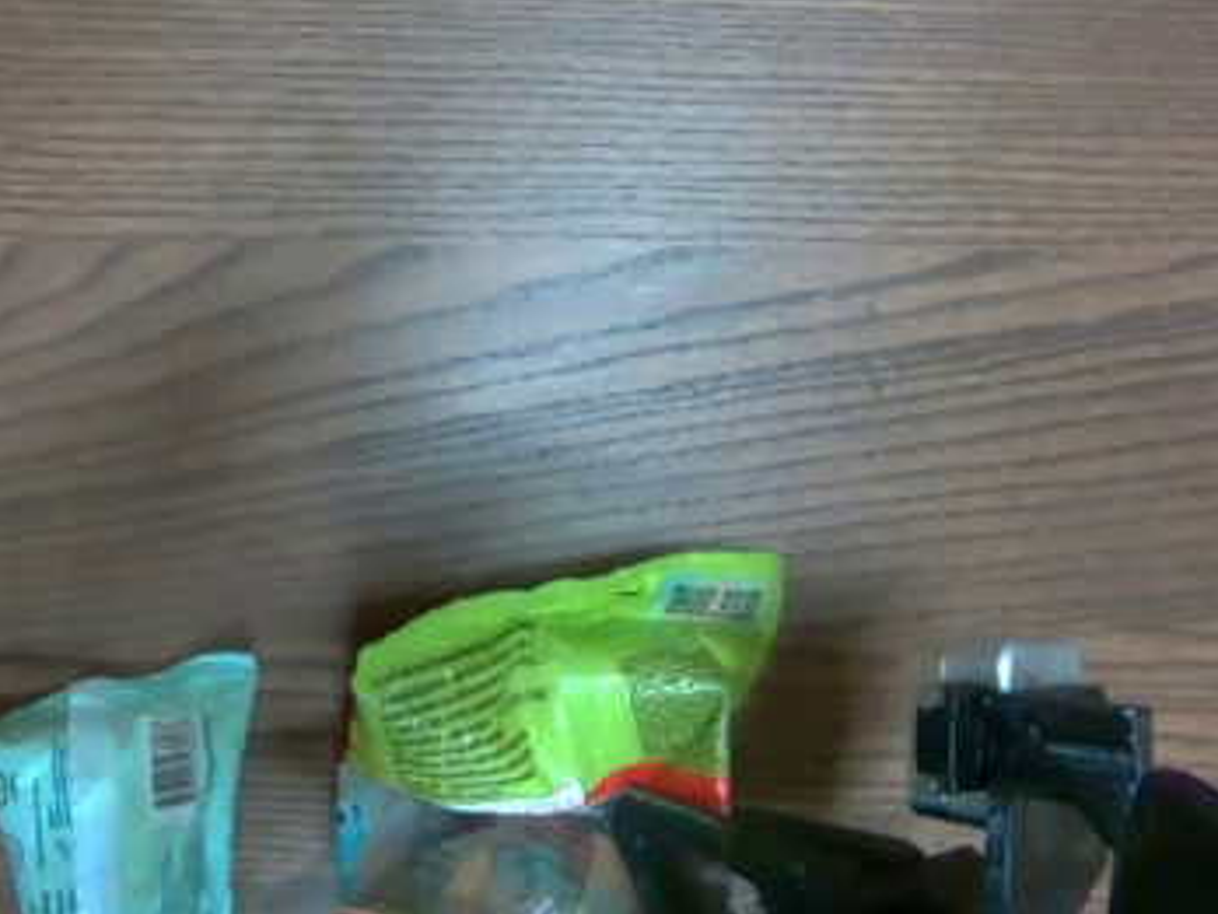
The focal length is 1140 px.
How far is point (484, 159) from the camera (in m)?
0.340
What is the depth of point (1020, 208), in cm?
35.5
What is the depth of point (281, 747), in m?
0.343
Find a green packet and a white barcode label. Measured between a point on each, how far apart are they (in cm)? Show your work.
Green packet: at (547, 695), depth ≈ 30.7 cm
White barcode label: at (173, 737), depth ≈ 31.7 cm
Gap in the image plane ≈ 10.5 cm
Depth gap = 31.7 − 30.7 = 1.0 cm
Straight-line distance = √(gap in the image plane² + depth gap²) = √(10.5² + 1.0²) = 10.5 cm
